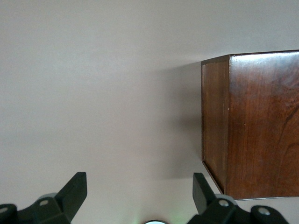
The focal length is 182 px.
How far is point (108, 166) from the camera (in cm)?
65.4
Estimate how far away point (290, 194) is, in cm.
43.6
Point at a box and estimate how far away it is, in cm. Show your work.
Position in the image: (257, 121)
Opposite edges: (249, 54), (251, 198)
Apparent size = sqrt((251 - 249)**2 + (198 - 54)**2) = 144 px
True size ~ 33.8 cm
Depth = focal length * true size / apparent size = 182 * 33.8 / 144 = 42.7 cm
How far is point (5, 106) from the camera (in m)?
0.605
